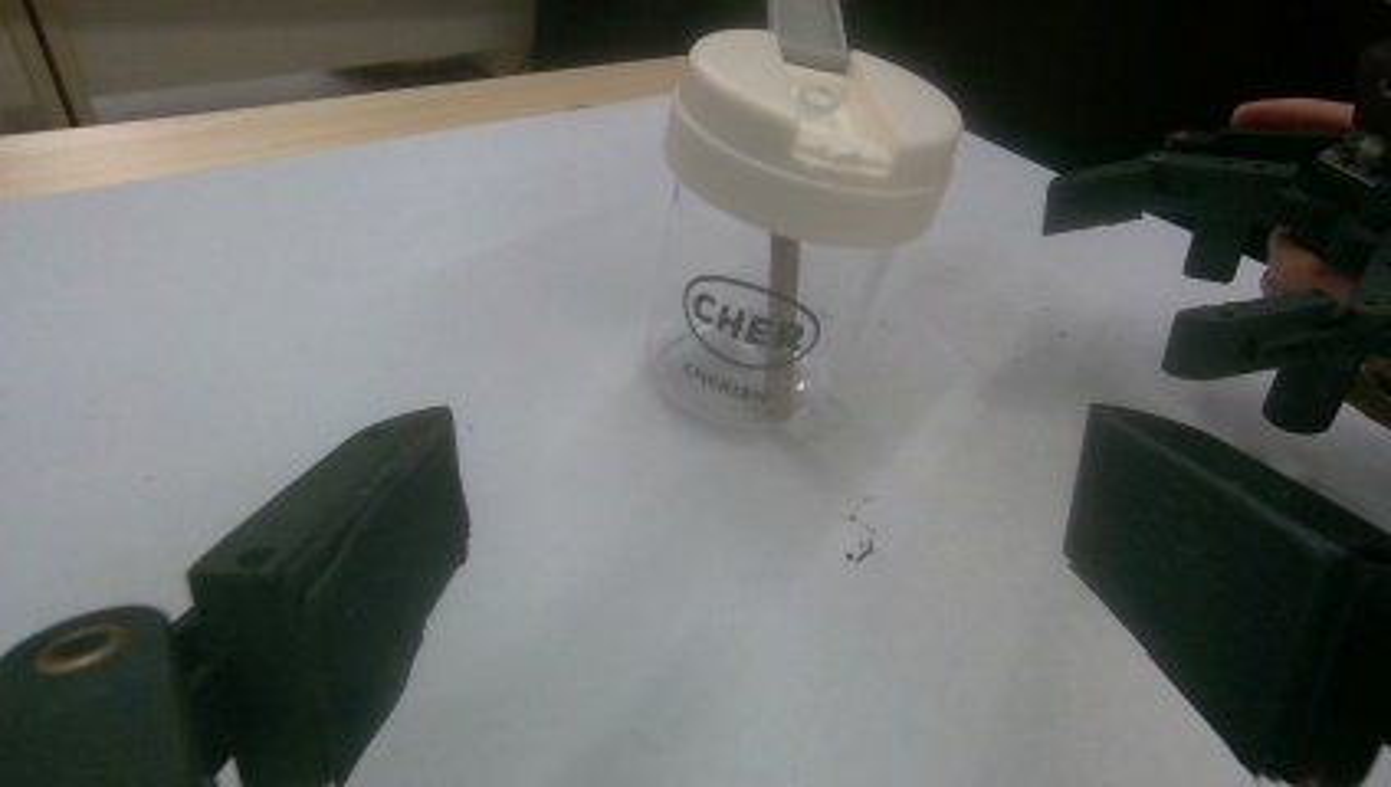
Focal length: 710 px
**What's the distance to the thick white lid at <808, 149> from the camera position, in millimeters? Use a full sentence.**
The distance from the camera to the thick white lid at <808, 149> is 170 mm.

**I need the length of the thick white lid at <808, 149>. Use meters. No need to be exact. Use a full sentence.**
The physical length of the thick white lid at <808, 149> comes to roughly 0.08 m.

